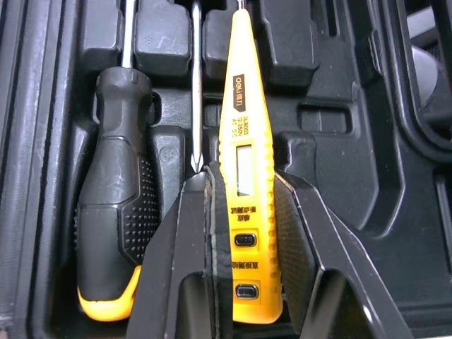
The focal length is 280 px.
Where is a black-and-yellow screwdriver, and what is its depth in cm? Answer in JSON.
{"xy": [116, 191], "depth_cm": 9.1}
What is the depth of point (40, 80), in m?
0.098
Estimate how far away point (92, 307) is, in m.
0.083
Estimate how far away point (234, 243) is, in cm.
8.8
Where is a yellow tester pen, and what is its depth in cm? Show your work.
Pixel: (240, 127)
Edges: (220, 163), (273, 160)
Span in pixels = √((273 − 220)² + (163 − 160)²) = 53 px
True span ≈ 1.8 cm
Distance from the camera = focal length × true span / span in pixels = 280 × 1.8 / 53 = 9.5 cm
